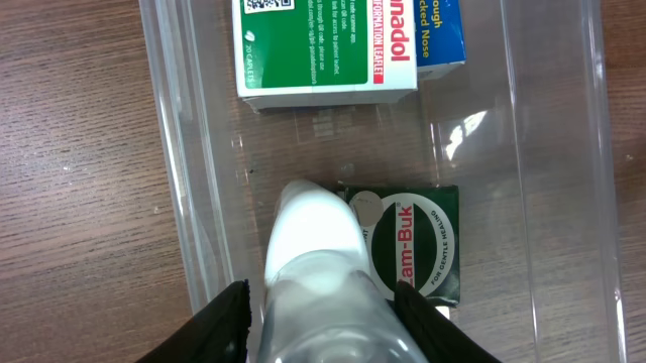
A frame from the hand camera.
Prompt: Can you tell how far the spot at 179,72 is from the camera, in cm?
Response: It's about 18 cm away.

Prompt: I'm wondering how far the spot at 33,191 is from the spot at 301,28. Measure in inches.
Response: Somewhere around 7 in.

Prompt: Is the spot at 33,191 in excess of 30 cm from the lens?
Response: No

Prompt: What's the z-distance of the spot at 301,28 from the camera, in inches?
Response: Maybe 3 in.

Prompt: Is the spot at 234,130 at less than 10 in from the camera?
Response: Yes

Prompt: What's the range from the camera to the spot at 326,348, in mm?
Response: Somewhere near 62 mm.

